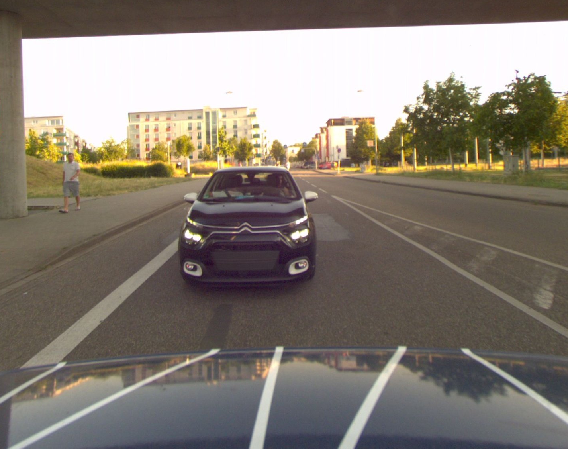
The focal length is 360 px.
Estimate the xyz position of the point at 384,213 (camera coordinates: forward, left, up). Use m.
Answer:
(11.10, -3.07, 0.38)

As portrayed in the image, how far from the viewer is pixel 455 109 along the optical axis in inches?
998

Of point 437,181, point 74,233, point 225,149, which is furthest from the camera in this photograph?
point 225,149

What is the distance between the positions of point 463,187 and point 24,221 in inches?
727

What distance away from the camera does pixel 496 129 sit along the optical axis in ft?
69.0

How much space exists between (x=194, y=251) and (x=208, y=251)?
31 cm

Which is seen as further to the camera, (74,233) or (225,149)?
(225,149)

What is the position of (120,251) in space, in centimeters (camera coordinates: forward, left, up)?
(701, 308, -47)

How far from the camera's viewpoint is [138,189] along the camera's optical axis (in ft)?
63.6

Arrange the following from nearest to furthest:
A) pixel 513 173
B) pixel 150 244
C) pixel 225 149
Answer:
pixel 150 244 < pixel 513 173 < pixel 225 149

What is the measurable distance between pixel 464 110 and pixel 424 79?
173 inches

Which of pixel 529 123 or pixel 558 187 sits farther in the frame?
pixel 529 123

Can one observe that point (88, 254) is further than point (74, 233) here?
No

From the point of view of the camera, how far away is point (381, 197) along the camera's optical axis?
15.8 meters

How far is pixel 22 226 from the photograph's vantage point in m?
9.18

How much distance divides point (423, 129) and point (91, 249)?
2736 cm

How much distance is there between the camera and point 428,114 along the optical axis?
2669 centimetres

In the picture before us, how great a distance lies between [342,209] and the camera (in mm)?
12068

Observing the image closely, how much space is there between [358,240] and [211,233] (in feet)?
13.7

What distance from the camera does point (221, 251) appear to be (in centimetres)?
398

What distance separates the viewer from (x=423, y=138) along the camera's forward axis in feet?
90.4

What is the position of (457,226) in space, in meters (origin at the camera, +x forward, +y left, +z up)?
(8.94, -4.21, -0.02)

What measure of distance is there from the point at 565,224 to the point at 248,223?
868cm
